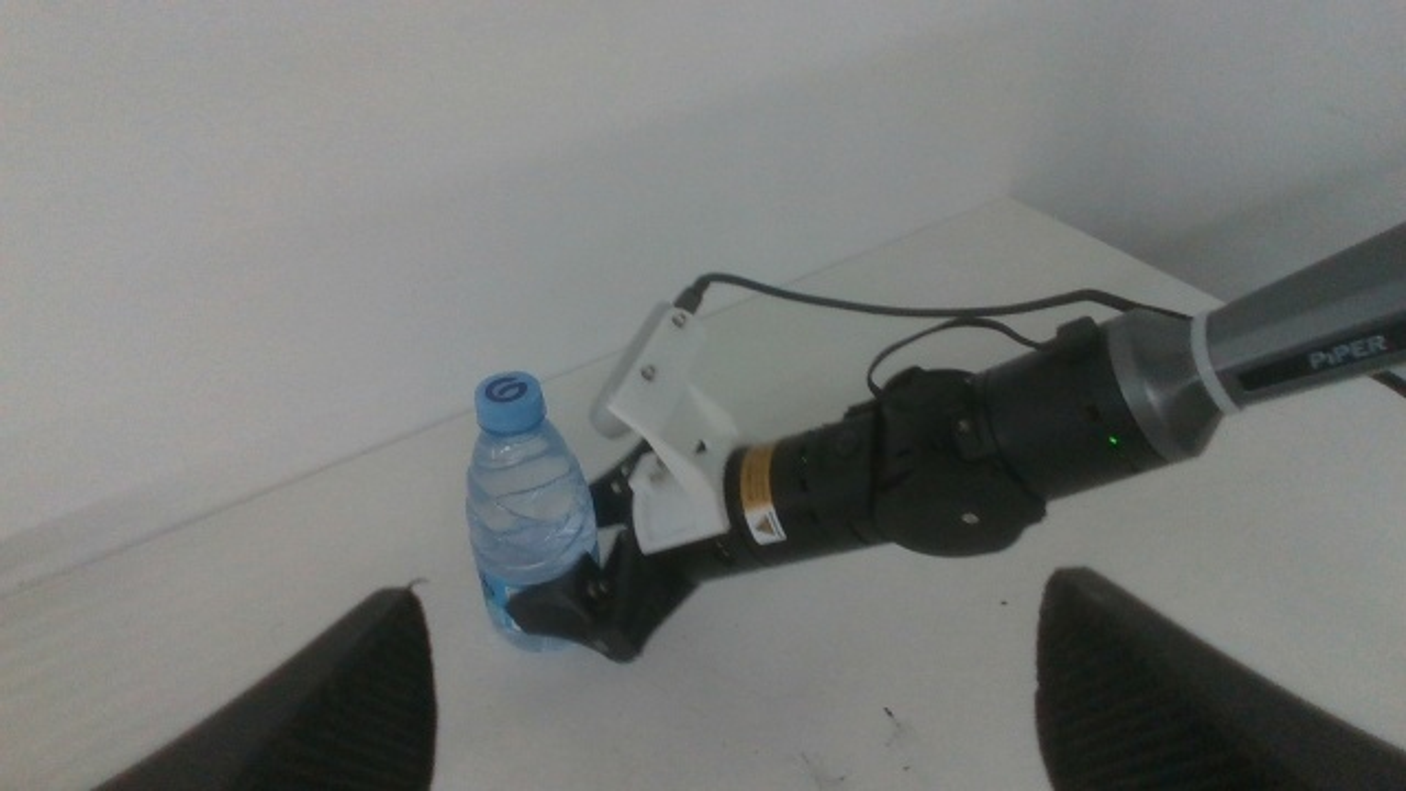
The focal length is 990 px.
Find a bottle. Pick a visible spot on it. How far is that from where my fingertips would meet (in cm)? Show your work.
Where the fingertips would meet: pixel (745, 639), depth: about 11.9 cm
Bottle: pixel (530, 508), depth: about 48.0 cm
Ahead = object depth - fingertip depth = 48.0 - 11.9 = 36.1 cm
Right of the fingertips: about -9.2 cm
Down from the fingertips: about 2.4 cm
Total distance = sqrt(ahead^2 + right^2 + down^2) = sqrt(36.1^2 + (-9.2)^2 + 2.4^2) = 37.3 cm
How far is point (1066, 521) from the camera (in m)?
0.613
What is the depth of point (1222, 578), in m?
0.572
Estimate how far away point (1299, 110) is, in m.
0.833
